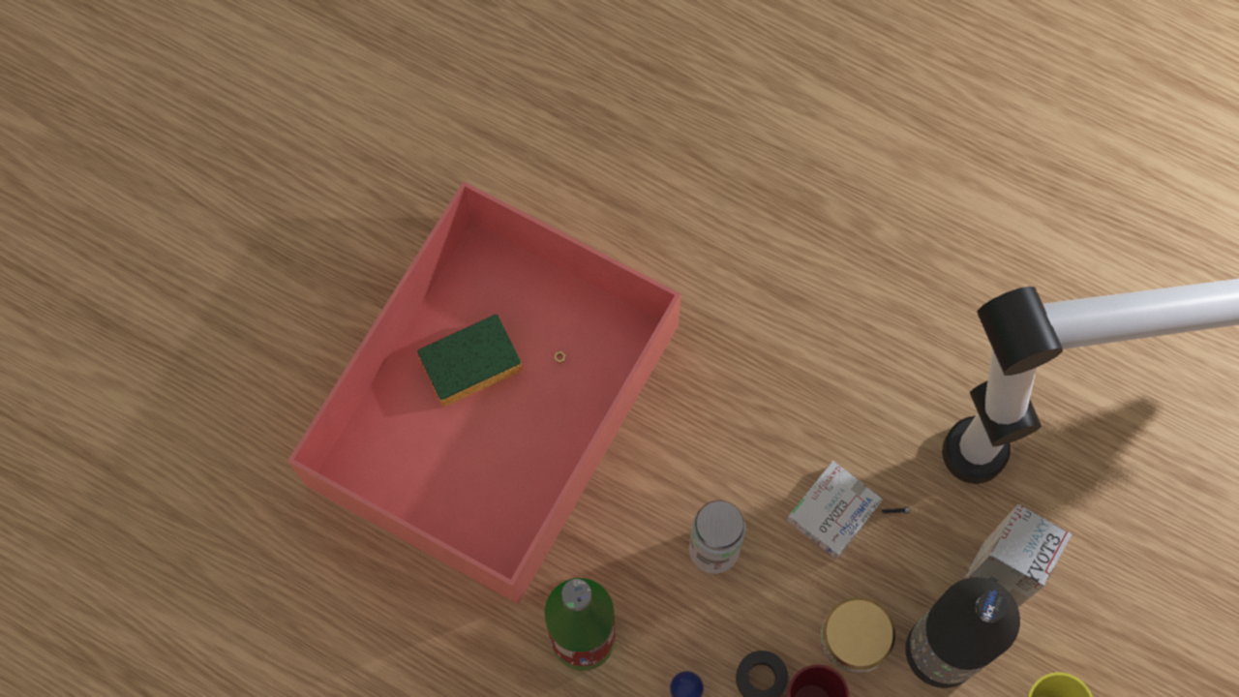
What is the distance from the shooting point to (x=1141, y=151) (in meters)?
2.349

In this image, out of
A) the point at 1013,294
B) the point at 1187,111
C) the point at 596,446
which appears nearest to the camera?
the point at 1013,294

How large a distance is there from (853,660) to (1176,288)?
605mm

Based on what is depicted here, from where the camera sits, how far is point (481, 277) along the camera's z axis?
7.534 ft

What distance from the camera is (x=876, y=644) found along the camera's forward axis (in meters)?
2.121

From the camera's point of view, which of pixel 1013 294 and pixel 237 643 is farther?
pixel 237 643

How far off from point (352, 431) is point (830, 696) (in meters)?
0.658

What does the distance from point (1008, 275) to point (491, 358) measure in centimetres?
65.9

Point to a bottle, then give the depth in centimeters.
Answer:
(962,632), 190.2 centimeters

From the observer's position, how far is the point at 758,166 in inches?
92.32

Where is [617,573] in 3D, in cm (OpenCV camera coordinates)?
(-0.3, 27.0, 218.3)

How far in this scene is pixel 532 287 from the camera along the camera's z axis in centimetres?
229.2

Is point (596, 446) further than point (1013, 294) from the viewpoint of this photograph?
Yes

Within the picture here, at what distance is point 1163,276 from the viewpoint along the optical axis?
2297 millimetres

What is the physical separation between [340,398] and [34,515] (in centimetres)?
40.7

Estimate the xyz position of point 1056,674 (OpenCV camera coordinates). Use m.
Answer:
(0.491, 0.366, 2.048)

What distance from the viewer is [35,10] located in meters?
2.417

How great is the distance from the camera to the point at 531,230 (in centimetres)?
222.7
